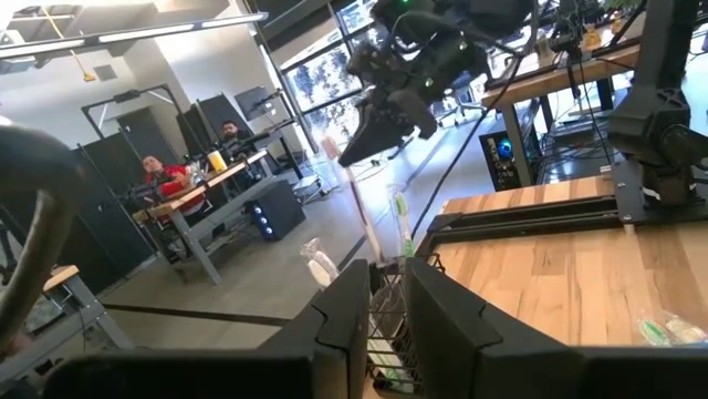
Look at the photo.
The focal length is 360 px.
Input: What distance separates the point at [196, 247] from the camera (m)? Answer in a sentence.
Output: It's 3.14 m away.
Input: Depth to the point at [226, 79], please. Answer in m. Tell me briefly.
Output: Estimated at 4.62 m.
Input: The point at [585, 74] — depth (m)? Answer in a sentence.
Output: I'd say 1.48 m.
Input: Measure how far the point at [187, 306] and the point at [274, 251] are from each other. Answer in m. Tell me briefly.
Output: ~0.88 m
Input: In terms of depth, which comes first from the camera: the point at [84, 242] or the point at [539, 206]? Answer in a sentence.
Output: The point at [539, 206] sits closer.
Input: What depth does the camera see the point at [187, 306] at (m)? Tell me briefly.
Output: 3.09 m.
